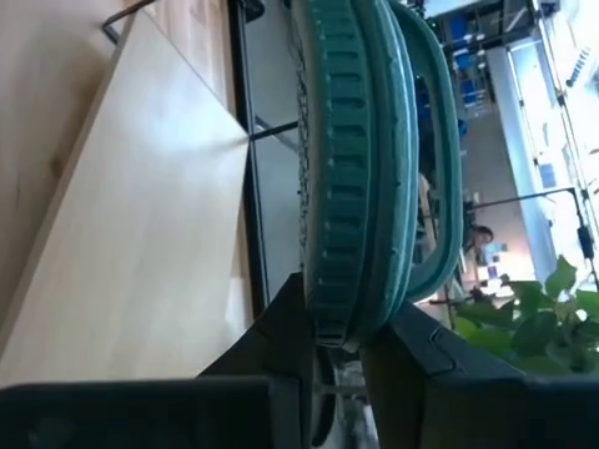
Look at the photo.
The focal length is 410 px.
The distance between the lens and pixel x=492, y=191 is 3.90m.
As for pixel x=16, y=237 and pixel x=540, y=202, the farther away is pixel x=540, y=202.
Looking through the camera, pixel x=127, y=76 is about 0.35m away.
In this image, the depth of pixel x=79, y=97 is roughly 0.35m.
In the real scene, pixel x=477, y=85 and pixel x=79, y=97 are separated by 4.42m, point to point.
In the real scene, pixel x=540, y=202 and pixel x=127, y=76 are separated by 4.11m, point to point.
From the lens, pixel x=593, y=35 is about 3.74m away.
